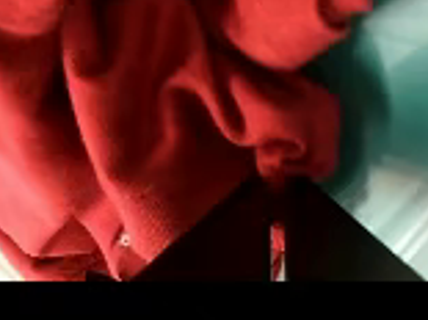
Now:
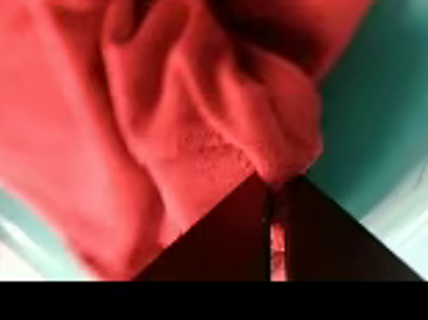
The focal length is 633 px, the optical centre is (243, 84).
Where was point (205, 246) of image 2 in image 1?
on the gripper
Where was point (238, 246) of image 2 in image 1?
on the gripper
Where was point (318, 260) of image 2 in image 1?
on the gripper
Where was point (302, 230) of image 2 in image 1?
on the gripper
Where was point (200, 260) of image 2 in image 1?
on the gripper
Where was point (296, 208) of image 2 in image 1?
on the gripper
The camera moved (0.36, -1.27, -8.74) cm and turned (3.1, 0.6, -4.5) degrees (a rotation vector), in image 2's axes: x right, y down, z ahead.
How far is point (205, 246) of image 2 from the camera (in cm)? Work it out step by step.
In image 1: it moves with the camera, so can't triangulate
Estimated depth ≈ 11.5 cm
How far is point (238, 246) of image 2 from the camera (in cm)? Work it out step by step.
In image 1: it moves with the camera, so can't triangulate
Estimated depth ≈ 11.6 cm
